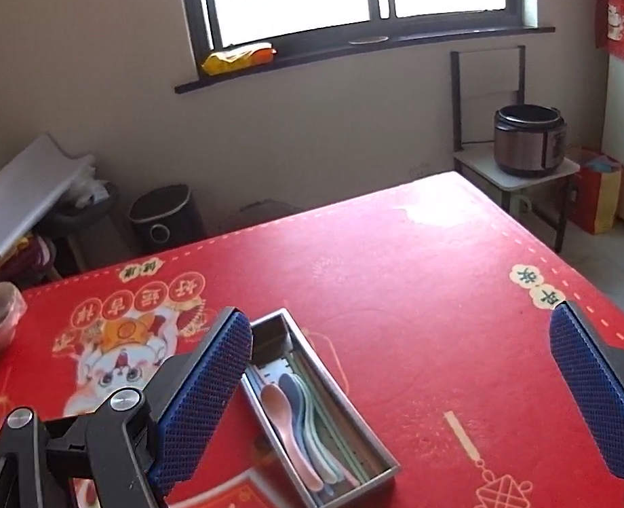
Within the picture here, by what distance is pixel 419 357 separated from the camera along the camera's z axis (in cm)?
50.8

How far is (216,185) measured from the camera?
1.523 m

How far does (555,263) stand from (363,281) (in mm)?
305

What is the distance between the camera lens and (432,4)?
143.8cm

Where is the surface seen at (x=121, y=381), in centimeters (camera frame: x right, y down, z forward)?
(-29.2, 19.4, 56.8)

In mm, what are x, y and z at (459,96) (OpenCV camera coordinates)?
(579, -630, 1517)

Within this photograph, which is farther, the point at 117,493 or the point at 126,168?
the point at 126,168

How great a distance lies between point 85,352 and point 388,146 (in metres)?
1.313

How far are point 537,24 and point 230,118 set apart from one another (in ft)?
4.402

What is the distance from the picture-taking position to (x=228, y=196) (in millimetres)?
1557

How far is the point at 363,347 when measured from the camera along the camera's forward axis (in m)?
0.545

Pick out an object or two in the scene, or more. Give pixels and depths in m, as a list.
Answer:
- spoons (285, 414): 0.451 m

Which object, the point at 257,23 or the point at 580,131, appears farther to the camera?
the point at 580,131

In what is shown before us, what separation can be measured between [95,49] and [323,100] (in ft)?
2.818

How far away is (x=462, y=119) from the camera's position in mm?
1582

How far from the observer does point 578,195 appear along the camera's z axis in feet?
5.456

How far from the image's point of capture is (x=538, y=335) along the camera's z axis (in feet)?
1.580

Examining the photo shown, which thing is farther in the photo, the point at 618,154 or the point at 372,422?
the point at 618,154
